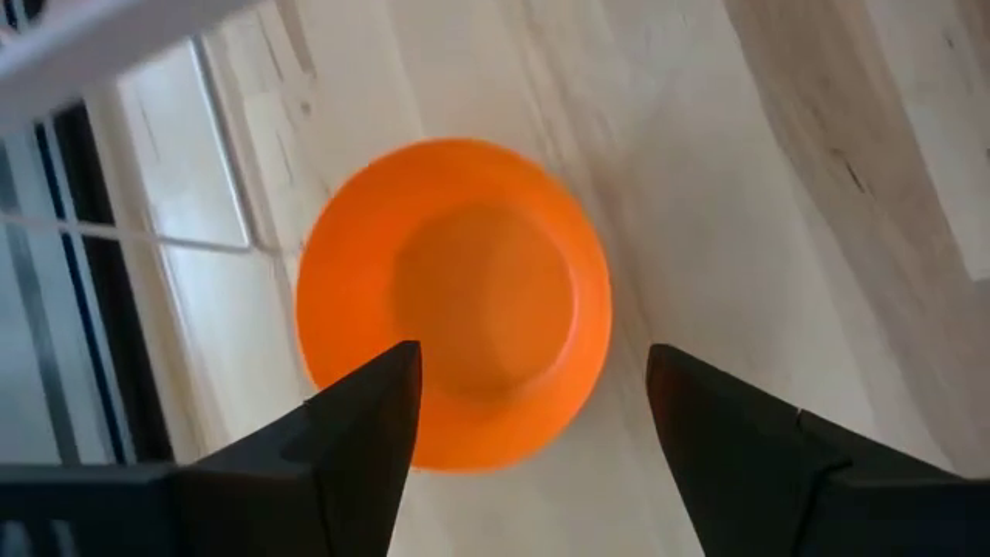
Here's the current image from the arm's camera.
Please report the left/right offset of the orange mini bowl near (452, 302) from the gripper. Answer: The off-center distance of the orange mini bowl near (452, 302) from the gripper centerline is 31mm left.
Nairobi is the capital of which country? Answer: Kenya
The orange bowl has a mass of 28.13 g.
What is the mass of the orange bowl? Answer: The orange bowl has a mass of 28.13 g.
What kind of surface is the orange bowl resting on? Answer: On a wooden surface
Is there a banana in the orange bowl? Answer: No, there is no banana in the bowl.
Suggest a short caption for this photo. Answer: Orange bowl between dark gripper fingers
